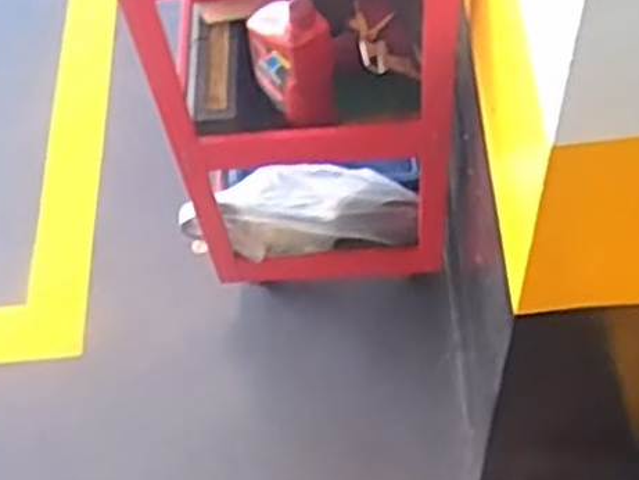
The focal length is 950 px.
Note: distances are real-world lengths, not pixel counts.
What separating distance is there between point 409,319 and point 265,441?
308mm

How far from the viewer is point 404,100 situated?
1.209m

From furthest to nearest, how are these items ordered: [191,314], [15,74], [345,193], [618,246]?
[15,74], [191,314], [345,193], [618,246]

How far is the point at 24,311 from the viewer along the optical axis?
5.132 feet

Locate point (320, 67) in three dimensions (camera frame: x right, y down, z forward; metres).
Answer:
(0.001, -0.195, 1.082)

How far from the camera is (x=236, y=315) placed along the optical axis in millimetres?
1487

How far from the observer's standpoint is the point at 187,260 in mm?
1526

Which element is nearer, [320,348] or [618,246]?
[618,246]

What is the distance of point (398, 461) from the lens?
138.2 cm

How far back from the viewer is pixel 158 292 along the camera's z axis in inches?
59.61

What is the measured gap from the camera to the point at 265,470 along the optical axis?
1.393 meters

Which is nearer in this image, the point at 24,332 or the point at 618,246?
the point at 618,246

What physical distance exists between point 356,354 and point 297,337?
0.312 feet

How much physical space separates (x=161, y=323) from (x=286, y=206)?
1.014 feet

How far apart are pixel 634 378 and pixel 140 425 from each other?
2.375 feet

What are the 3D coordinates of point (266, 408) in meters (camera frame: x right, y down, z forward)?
(-0.080, 0.256, 1.425)

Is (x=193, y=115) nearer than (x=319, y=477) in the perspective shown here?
Yes

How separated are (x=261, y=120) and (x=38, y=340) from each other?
608mm

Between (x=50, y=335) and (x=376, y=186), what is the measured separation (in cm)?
58.6

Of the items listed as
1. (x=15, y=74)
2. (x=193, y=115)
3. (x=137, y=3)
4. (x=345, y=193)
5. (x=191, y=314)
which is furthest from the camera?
(x=15, y=74)

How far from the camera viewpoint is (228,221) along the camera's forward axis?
52.91 inches

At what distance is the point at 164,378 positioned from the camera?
1.463 meters

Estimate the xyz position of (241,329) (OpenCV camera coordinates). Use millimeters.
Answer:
(-122, 140, 1472)
